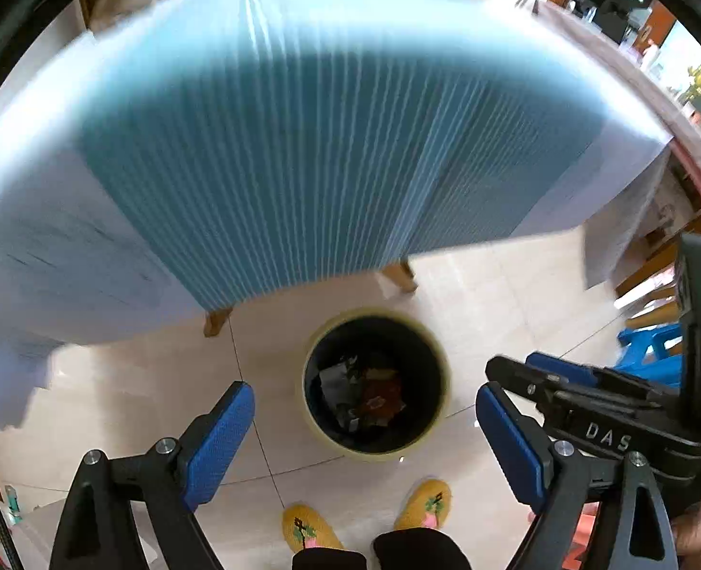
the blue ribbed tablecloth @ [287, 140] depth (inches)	3.2
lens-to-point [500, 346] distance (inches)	27.6
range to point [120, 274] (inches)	3.7
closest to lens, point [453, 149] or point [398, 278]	point [453, 149]
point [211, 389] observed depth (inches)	23.8
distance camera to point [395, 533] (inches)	18.4
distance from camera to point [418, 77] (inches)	2.9
